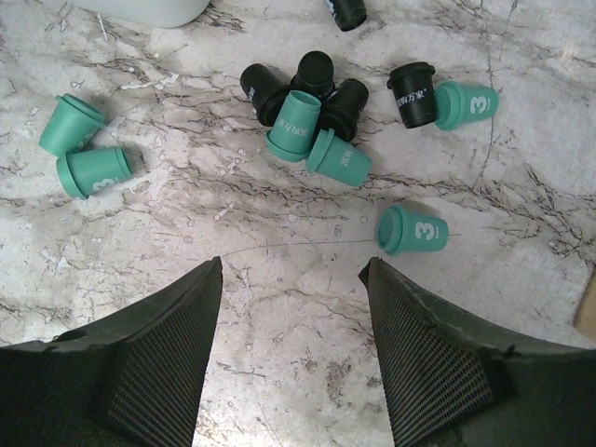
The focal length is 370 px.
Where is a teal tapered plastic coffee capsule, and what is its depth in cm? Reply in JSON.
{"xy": [404, 230], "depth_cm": 24.4}
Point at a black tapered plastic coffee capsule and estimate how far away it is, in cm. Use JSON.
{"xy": [265, 90], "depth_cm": 26.4}
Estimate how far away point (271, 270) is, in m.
0.274
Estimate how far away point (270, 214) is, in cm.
28.1
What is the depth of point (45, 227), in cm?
27.7
